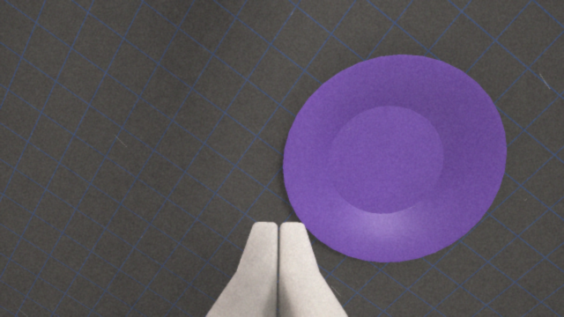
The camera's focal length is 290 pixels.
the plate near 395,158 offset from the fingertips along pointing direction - 10.4 cm
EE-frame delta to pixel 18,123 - 20.1 cm to the left, 2.6 cm up and 13.2 cm forward
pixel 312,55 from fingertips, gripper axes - 2.2 cm to the right, 7.4 cm up and 11.3 cm forward
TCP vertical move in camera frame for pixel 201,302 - down
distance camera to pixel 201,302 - 25.4 cm
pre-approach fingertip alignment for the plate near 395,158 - 8.0 cm to the right and 0.5 cm up
